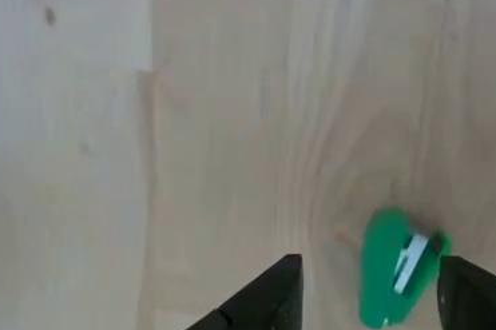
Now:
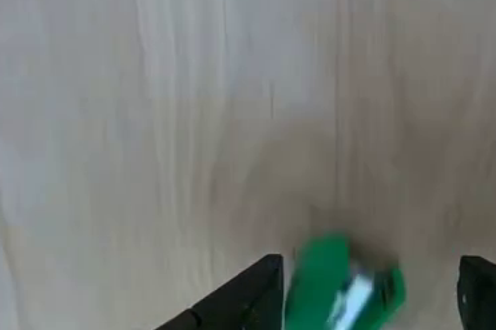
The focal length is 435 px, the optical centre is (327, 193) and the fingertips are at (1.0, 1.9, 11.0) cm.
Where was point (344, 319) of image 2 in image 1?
[406, 272]
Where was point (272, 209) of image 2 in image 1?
[363, 183]
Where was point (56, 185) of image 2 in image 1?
[201, 152]
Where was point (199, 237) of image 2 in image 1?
[304, 200]
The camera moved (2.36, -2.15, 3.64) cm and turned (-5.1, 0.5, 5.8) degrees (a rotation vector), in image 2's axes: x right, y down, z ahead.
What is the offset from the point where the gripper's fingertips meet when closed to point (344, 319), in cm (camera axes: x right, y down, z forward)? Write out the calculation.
Match in image 1: (406, 272)
Lens distortion: small
With the camera's turn undone = (406, 272) rotated by (5.1, -0.5, -5.8) degrees = (407, 224)
Shift in y = 224 - 319 = -95 px
Pixels from centre = 224 - 193 = 31 px
Depth = (focal length * move down - pixels from centre * move ahead) / shift = (435 * (-2.15) - 31 * 3.64) / (-95) = (-935.25 - 112.84) / (-95) = -1048.09 / (-95) = 11.0 cm
Right of the camera = (x - centre x) * depth / focal length = (344 - 327) * 11.0 / 435 = 0.4 cm
Down from the camera = (y - centre y) * depth / focal length = (319 - 193) * 11.0 / 435 = 3.2 cm
From the fingertips = (right, down, depth) - fingertips = (0.4, 3.2, 11.0) - (1.0, 1.9, 11.0) = (-0.6, 1.3, 0.0) cm
Between the fingers? maybe
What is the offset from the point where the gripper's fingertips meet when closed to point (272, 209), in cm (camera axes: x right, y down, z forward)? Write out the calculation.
Match in image 1: (363, 183)
Lens distortion: small
With the camera's turn undone = (363, 183) rotated by (5.1, -0.5, -5.8) degrees = (356, 141)
Shift in x = 356 - 272 = 84 px
Pixels from centre = 356 - 327 = 29 px
Depth = (focal length * move right - pixels from centre * move ahead) / shift = (435 * 2.36 - 29 * 3.64) / 84 = (1026.6 - 105.56) / 84 = 921.04 / 84 = 11.0 cm
Right of the camera = (x - centre x) * depth / focal length = (272 - 327) * 11.0 / 435 = -1.4 cm
Down from the camera = (y - centre y) * depth / focal length = (209 - 193) * 11.0 / 435 = 0.4 cm
From the fingertips = (right, down, depth) - fingertips = (-1.4, 0.4, 11.0) - (1.0, 1.9, 11.0) = (-2.4, -1.5, 0.0) cm
Between the fingers? maybe
